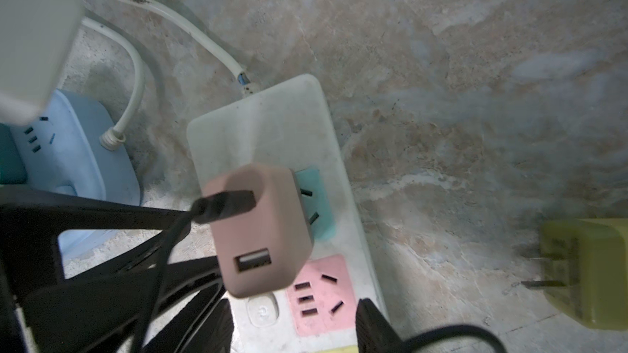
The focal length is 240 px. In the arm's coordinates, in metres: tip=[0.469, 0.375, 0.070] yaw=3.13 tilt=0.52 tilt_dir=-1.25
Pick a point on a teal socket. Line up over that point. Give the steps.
Teal socket: at (316, 200)
Spot straight below the gripper: (300, 282)
Gap right in the picture ≈ 0.008 m
Gap up in the picture ≈ 0.039 m
Picture right, in the arm's axes = (cos(yaw), sin(yaw)) = (cos(3.13), sin(3.13)) = (-1.000, 0.012)
Picture up, in the arm's axes = (-sin(yaw), cos(yaw)) = (-0.012, -1.000)
Move = gap right × picture right + gap up × picture up = 0.008 × (-1.000, 0.012) + 0.039 × (-0.012, -1.000) = (-0.008, -0.039) m
Target = tip + move = (0.469, 0.375) + (-0.008, -0.039) = (0.461, 0.336) m
Length of the move = √((-0.008)² + (-0.039)²) = 0.040 m
Lined up before moving (within 0.02 m)? 0.040 ≥ 0.02, so no
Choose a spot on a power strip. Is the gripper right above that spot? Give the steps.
Power strip: at (274, 128)
Spot straight below the gripper: (300, 282)
Gap right in the picture ≈ -0.014 m
Gap up in the picture ≈ 0.074 m
Picture right, in the arm's axes = (cos(yaw), sin(yaw)) = (cos(3.13), sin(3.13)) = (-1.000, 0.012)
Picture up, in the arm's axes = (-sin(yaw), cos(yaw)) = (-0.012, -1.000)
Move = gap right × picture right + gap up × picture up = -0.014 × (-1.000, 0.012) + 0.074 × (-0.012, -1.000) = (0.013, -0.074) m
Target = tip + move = (0.469, 0.375) + (0.013, -0.074) = (0.482, 0.301) m
Length of the move = √(0.013² + (-0.074)²) = 0.075 m
Lined up (within 0.02 m)? 0.075 ≥ 0.02, so no
